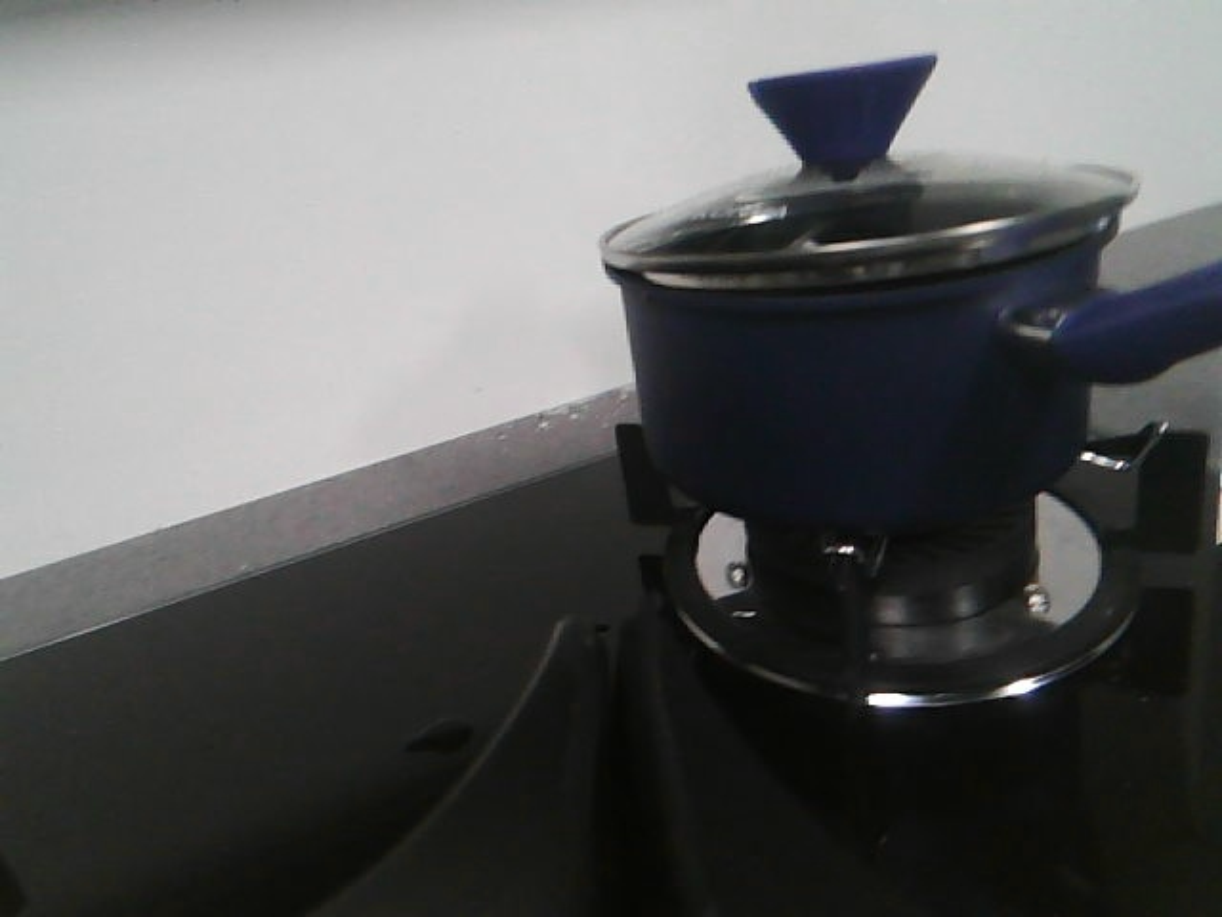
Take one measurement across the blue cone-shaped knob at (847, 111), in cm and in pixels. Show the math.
Real size ≈ 3.5 cm
Endpoints: (841, 67), (857, 172)
Size in pixels = sqrt((857 - 841)^2 + (172 - 67)^2) = 106 px
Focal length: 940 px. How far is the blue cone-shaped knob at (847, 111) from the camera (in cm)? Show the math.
Distance from the camera = focal length * real size / size in pixels = 940 * 3.5 / 106 = 31.0 cm
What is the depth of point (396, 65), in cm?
50.3
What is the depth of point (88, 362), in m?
0.488
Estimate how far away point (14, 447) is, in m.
0.486
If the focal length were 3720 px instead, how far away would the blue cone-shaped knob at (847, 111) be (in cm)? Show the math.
Distance from the camera = focal length * real size / size in pixels = 3720 * 3.5 / 106 = 122.8 cm
